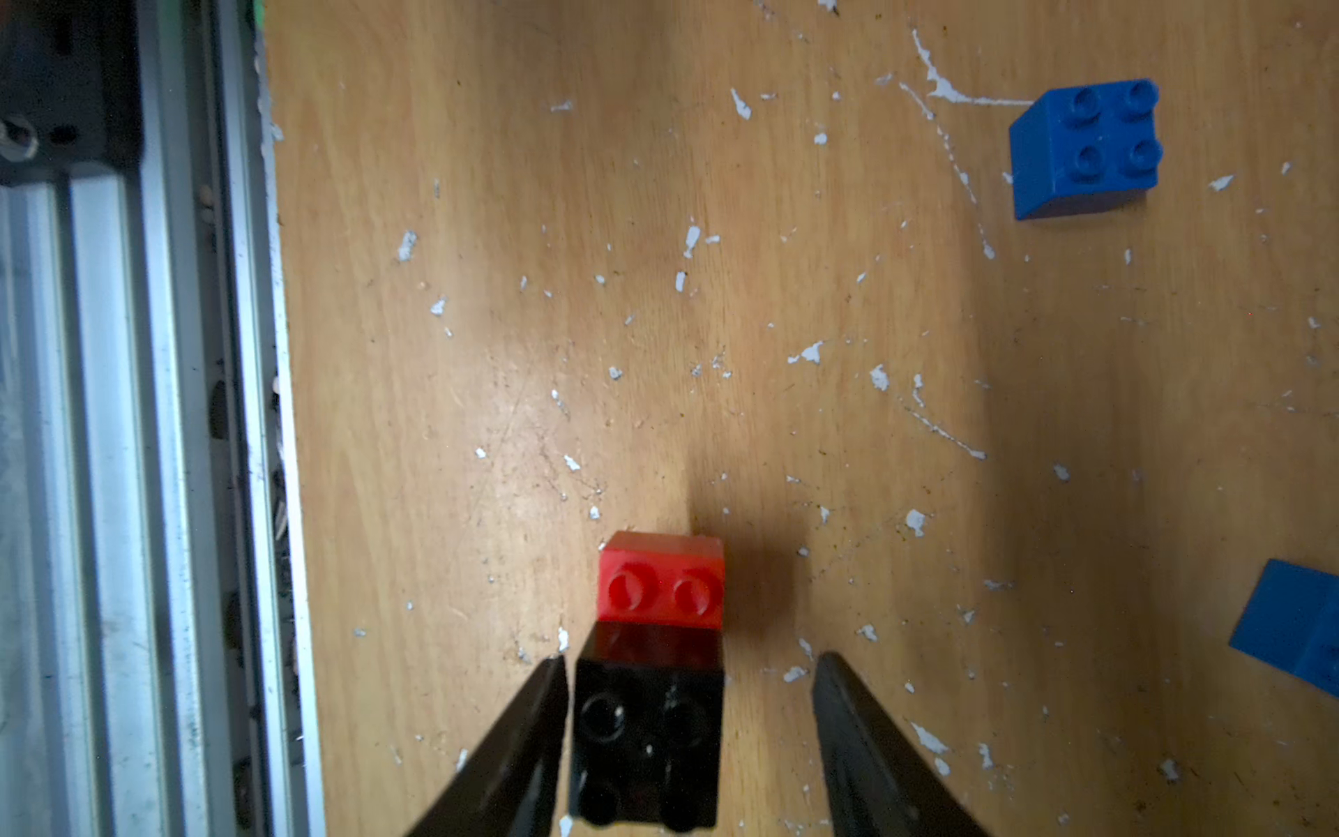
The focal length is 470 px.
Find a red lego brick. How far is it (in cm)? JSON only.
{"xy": [661, 586], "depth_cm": 11.1}
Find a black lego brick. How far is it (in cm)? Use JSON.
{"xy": [648, 732], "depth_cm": 8.9}
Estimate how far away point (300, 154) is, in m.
0.181
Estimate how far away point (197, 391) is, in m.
0.193
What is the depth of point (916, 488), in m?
0.167
